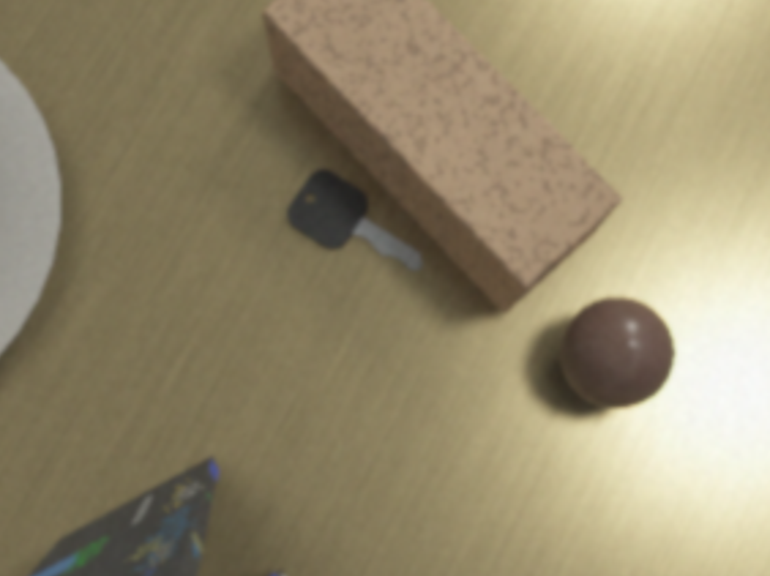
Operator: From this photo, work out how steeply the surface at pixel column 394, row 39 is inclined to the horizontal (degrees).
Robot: roughly 0°
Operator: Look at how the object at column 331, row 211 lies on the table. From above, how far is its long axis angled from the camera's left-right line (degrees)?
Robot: roughly 33°
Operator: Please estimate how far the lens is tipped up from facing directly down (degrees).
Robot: roughly 12°
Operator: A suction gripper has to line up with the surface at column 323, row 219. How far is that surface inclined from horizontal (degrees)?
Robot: roughly 0°
